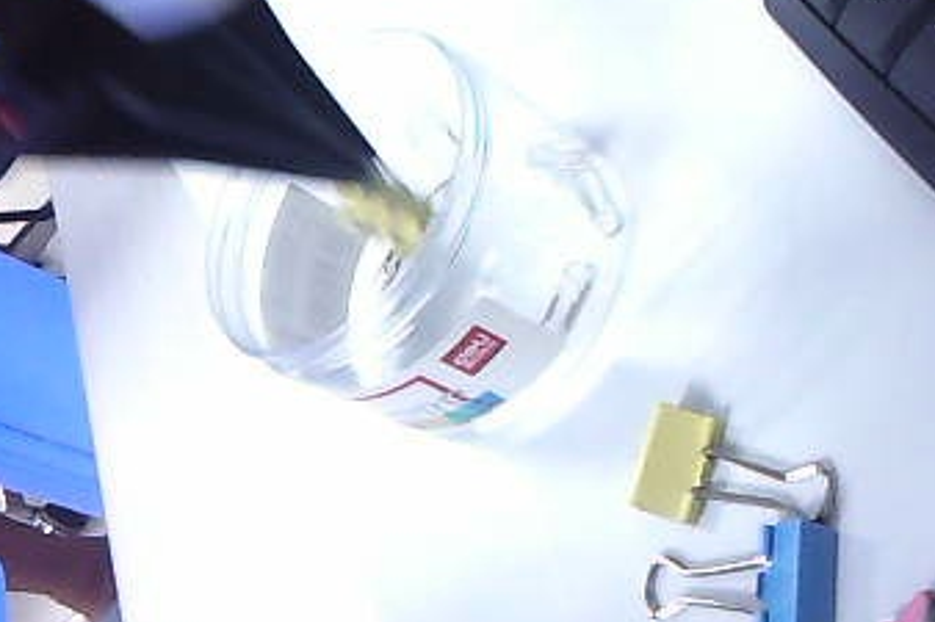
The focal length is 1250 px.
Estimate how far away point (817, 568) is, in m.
0.269
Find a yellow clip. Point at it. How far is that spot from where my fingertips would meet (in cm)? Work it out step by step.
Where the fingertips would meet: pixel (457, 620), depth ≈ 9.6 cm
Yellow clip: pixel (684, 438), depth ≈ 30.4 cm
Forward = object depth − fingertip depth = 30.4 − 9.6 = 20.8 cm
Right of the fingertips ≈ 3.5 cm
Down from the fingertips ≈ 3.7 cm
Straight-line distance = √(forward² + right² + down²) = √(20.8² + 3.5² + 3.7²) = 21.4 cm
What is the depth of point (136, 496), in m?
0.530
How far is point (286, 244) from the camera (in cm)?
36.5
